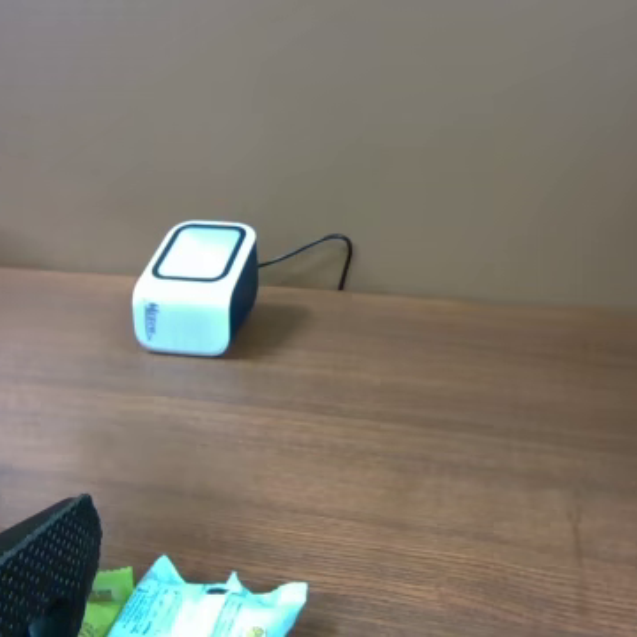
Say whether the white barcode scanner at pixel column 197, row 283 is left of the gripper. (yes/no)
Yes

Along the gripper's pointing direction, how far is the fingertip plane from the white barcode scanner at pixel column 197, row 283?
38.6 cm

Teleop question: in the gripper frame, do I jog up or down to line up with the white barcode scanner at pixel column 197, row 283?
Down

